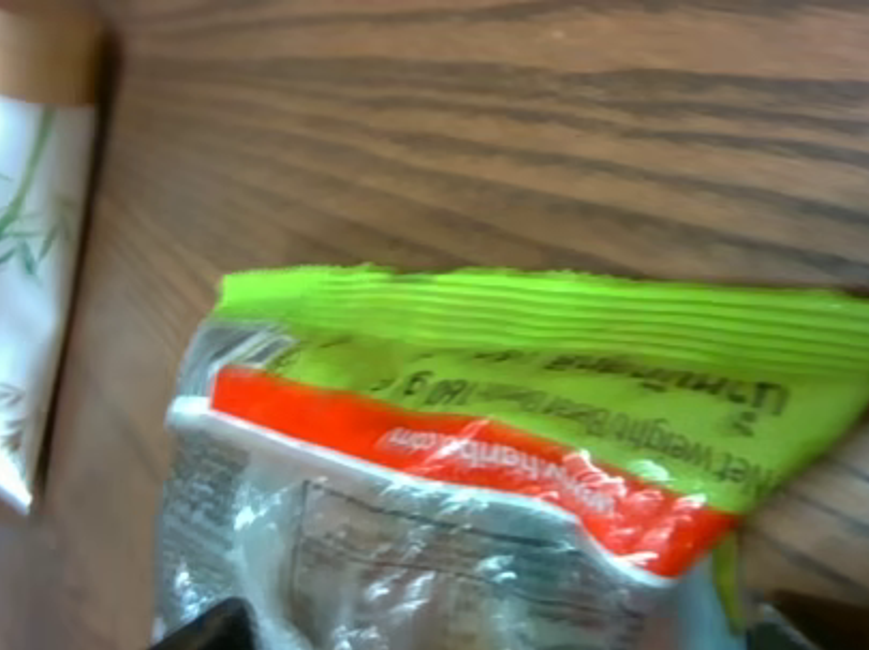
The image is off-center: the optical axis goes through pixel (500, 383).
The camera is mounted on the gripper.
<question>What is the position of the packet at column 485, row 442 relative to the gripper's fingertip point, as x, y, z in millimeters with camera axes x forward, y right, z down?</question>
<answer>(1, -2, -27)</answer>
